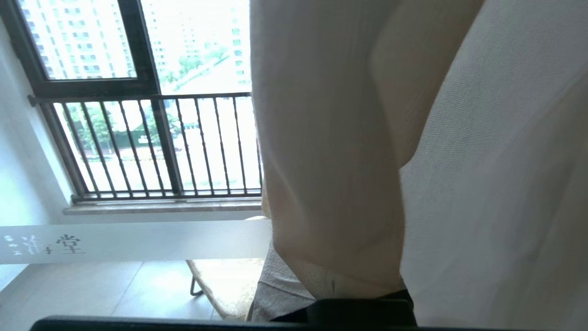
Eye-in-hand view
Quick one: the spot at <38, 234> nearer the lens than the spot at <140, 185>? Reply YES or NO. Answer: YES
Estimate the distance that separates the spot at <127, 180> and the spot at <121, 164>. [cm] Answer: roughly 13cm
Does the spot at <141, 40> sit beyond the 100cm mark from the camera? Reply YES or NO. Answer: YES
